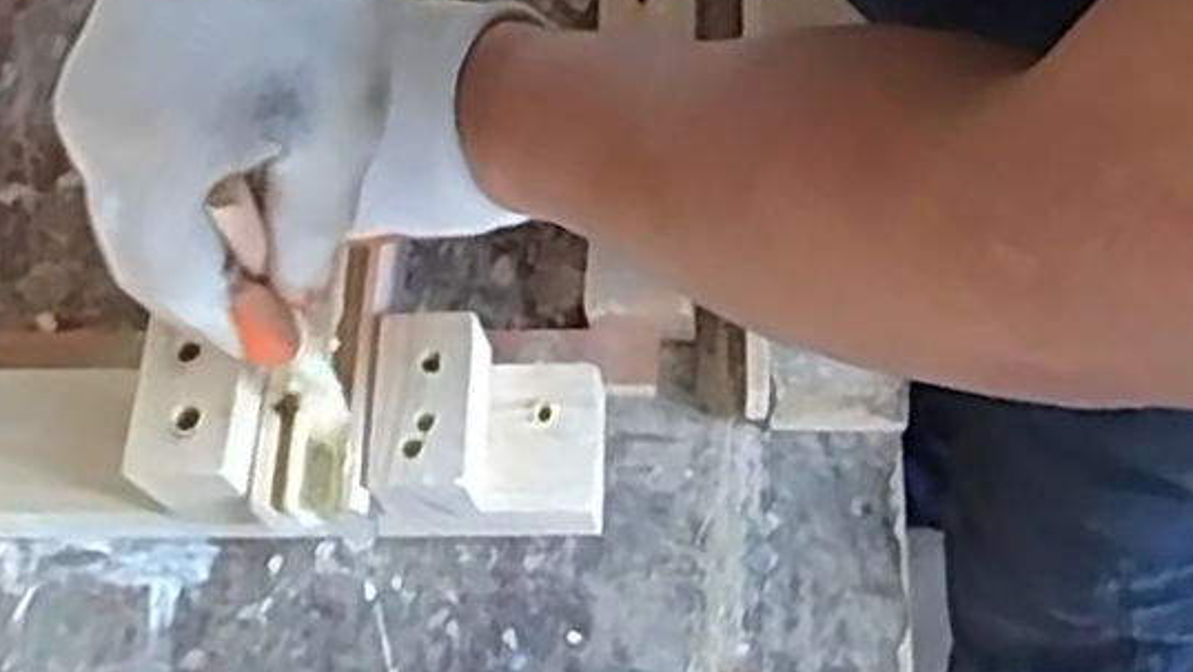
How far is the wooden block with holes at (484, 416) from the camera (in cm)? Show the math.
Opposite edges: (366, 426), (605, 426)
Actual span ≈ 9.1 cm
Span in the image = 605 - 366 = 239 px
Focal length ≈ 1400 px
Depth = focal length × actual span / span in the image = 1400 × 9.1 / 239 = 53.3 cm
